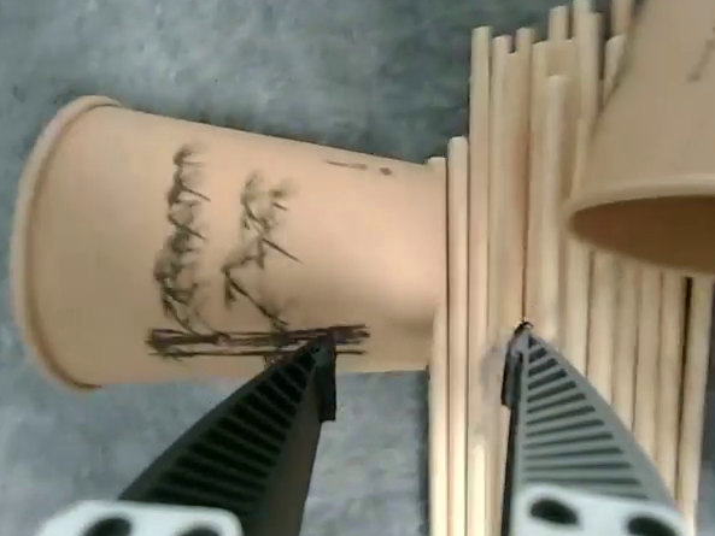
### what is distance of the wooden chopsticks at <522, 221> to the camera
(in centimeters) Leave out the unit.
15.5

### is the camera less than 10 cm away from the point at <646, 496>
yes

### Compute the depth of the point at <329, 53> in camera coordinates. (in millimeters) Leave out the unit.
155

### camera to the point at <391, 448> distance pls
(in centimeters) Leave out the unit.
17.3

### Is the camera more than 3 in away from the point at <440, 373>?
yes

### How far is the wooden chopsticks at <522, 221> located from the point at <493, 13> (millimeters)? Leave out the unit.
56

